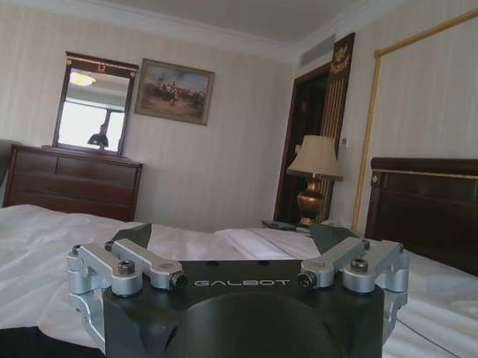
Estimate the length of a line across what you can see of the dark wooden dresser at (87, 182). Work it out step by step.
Real span: about 108.7 cm
Edges: (9, 173), (137, 189)
Apparent span = sqrt((137 - 9)^2 + (189 - 173)^2) = 129 px
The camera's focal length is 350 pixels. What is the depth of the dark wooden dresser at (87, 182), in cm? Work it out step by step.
Distance = focal length * real span / apparent span = 350 * 108.7 / 129 = 294.9 cm
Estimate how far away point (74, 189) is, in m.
3.051
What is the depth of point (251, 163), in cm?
382.6
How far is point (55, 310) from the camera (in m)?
0.731
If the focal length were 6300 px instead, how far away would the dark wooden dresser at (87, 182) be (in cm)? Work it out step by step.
Distance = focal length * real span / apparent span = 6300 * 108.7 / 129 = 5308.6 cm
